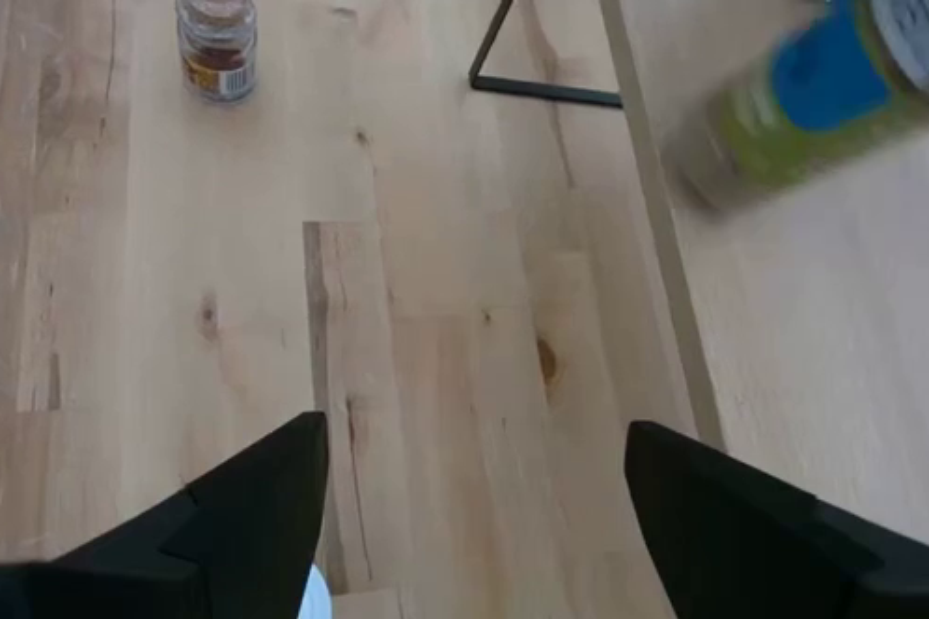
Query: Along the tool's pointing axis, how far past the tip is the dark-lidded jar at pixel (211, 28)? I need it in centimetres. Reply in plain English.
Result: The approach-axis offset between the TCP and the dark-lidded jar at pixel (211, 28) is 24.6 centimetres.
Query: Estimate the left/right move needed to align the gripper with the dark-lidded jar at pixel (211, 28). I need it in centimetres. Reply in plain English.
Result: The horizontal offset in the image from the tool tip to the dark-lidded jar at pixel (211, 28) is 11.9 centimetres to the left.
